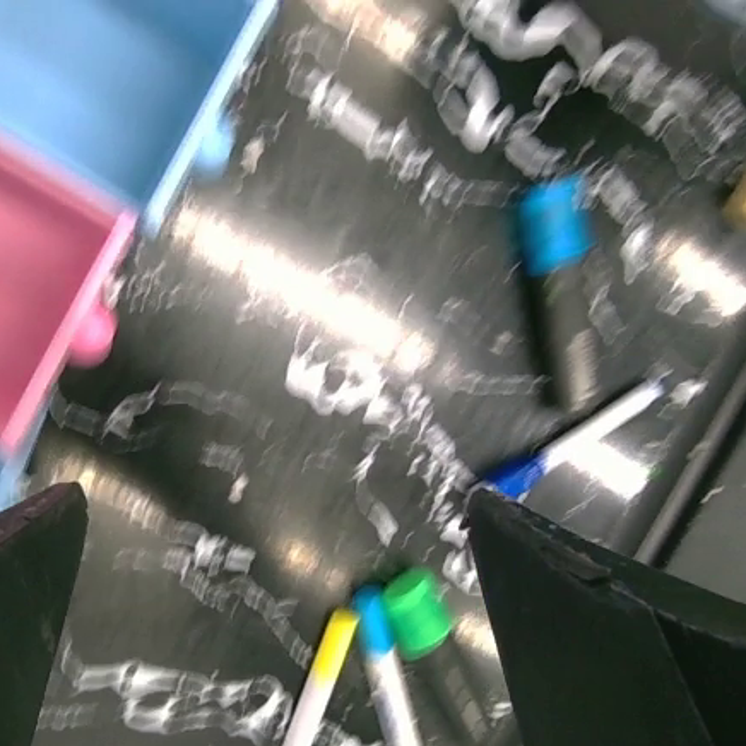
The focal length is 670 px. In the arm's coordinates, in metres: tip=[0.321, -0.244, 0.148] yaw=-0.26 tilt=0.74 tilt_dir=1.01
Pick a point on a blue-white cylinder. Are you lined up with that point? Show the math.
Blue-white cylinder: at (380, 659)
Where the gripper would land if it went straight down: (193, 410)
Error right in the image ≈ 0.088 m
Error up in the image ≈ -0.120 m
Image right, in the arm's axes = (cos(yaw), sin(yaw)) = (cos(-0.26), sin(-0.26)) = (0.966, -0.257)
Image up, in the arm's axes = (-sin(yaw), cos(yaw)) = (0.257, 0.966)
Move = error right × image right + error up × image up = 0.088 × (0.966, -0.257) + (-0.120) × (0.257, 0.966) = (0.054, -0.139) m
New position = tip + move = (0.321, -0.244) + (0.054, -0.139) = (0.375, -0.383) m
Distance to move = √(0.054² + (-0.139)²) = 0.149 m
Lined up (within 0.02 m)? 0.149 ≥ 0.02, so no
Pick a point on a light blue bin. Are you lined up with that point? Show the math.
Light blue bin: at (115, 89)
Where the gripper would land if it went straight down: (193, 410)
Error right in the image ≈ -0.029 m
Error up in the image ≈ 0.121 m
Image right, in the arm's axes = (cos(yaw), sin(yaw)) = (cos(-0.26), sin(-0.26)) = (0.966, -0.257)
Image up, in the arm's axes = (-sin(yaw), cos(yaw)) = (0.257, 0.966)
Move = error right × image right + error up × image up = -0.029 × (0.966, -0.257) + 0.121 × (0.257, 0.966) = (0.003, 0.124) m
New position = tip + move = (0.321, -0.244) + (0.003, 0.124) = (0.324, -0.120) m
Distance to move = √(0.003² + 0.124²) = 0.124 m
Lined up (within 0.02 m)? 0.124 ≥ 0.02, so no
